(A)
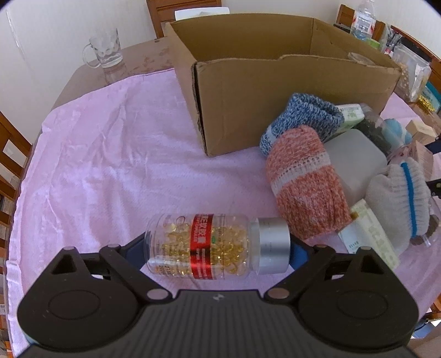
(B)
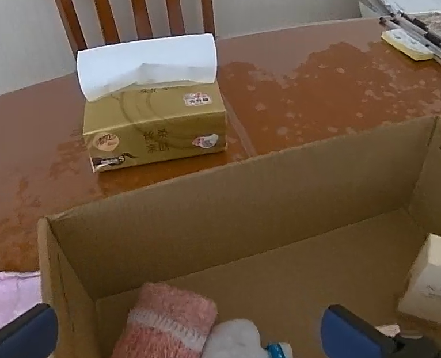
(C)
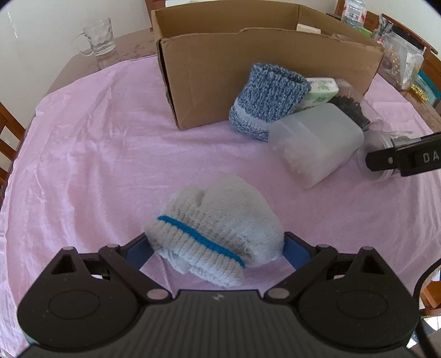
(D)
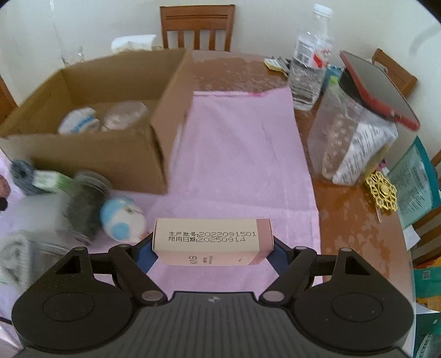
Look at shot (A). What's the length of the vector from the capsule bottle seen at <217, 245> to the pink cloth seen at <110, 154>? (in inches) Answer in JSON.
{"estimate_in": 7.3}
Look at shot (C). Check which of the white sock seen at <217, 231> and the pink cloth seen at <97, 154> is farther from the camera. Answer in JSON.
{"estimate": "pink cloth"}
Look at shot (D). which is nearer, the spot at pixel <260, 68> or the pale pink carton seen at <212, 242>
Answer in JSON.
{"estimate": "pale pink carton seen at <212, 242>"}
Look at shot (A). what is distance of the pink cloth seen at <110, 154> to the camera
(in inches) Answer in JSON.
{"estimate_in": 8.9}
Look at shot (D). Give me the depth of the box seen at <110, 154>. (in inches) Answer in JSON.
{"estimate_in": 7.2}
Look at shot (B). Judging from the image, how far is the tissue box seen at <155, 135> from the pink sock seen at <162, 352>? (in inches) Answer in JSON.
{"estimate_in": 8.2}
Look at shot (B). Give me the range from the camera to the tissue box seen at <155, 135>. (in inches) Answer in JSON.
{"estimate_in": 15.4}
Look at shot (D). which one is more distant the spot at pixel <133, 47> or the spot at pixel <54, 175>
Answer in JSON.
{"estimate": "spot at pixel <133, 47>"}
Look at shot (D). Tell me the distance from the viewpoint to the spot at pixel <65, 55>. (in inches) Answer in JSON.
{"estimate_in": 16.5}
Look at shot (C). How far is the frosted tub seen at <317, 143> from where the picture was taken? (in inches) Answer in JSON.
{"estimate_in": 6.1}
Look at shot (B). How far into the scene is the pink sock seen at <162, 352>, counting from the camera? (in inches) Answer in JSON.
{"estimate_in": 9.7}
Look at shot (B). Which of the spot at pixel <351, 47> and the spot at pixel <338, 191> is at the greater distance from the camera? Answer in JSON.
{"estimate": "spot at pixel <351, 47>"}
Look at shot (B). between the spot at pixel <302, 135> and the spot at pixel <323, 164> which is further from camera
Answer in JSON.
{"estimate": "spot at pixel <302, 135>"}
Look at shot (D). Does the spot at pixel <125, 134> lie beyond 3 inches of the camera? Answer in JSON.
{"estimate": true}
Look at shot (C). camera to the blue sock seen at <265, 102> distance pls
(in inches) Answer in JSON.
{"estimate_in": 6.5}
